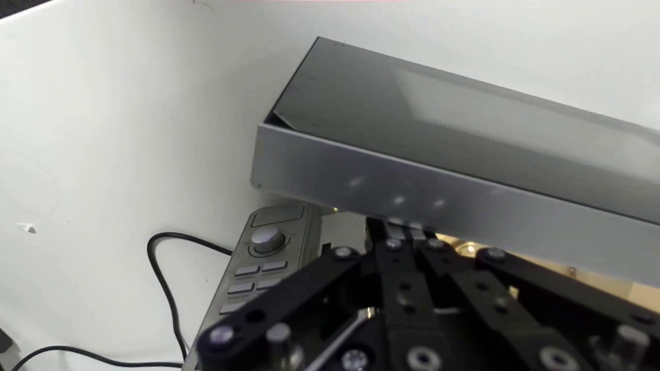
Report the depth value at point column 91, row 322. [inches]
22.9 in

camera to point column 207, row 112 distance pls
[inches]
15.4 in

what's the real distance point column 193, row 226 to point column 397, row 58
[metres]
0.329 m

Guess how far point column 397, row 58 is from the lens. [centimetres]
34.8 cm

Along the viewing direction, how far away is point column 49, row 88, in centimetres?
38.9 cm

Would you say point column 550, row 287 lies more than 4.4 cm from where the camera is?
yes

